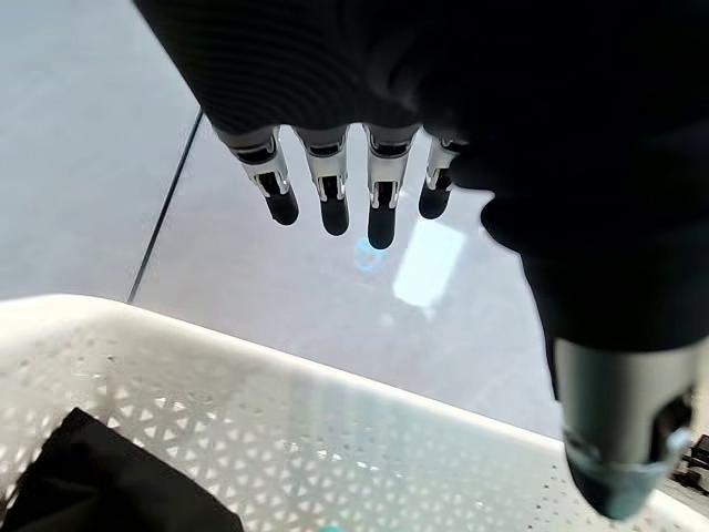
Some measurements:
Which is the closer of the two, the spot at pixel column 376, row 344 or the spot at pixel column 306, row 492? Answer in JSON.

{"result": "spot at pixel column 306, row 492"}

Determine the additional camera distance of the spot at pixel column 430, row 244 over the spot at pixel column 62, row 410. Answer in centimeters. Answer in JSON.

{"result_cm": 31.5}

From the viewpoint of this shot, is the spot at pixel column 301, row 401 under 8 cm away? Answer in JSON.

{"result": false}

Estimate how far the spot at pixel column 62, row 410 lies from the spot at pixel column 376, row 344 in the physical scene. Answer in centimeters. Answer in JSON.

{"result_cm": 32.9}

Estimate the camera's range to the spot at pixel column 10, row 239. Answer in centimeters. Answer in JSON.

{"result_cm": 38.2}

